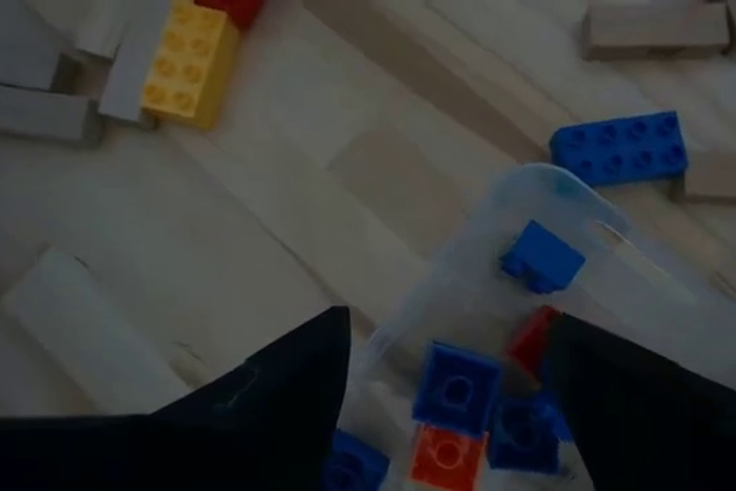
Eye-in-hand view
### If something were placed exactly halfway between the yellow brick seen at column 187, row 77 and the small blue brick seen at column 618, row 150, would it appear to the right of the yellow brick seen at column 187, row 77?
yes

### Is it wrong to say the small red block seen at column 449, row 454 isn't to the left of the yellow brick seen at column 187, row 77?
no

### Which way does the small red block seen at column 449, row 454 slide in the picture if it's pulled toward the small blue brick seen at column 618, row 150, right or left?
right

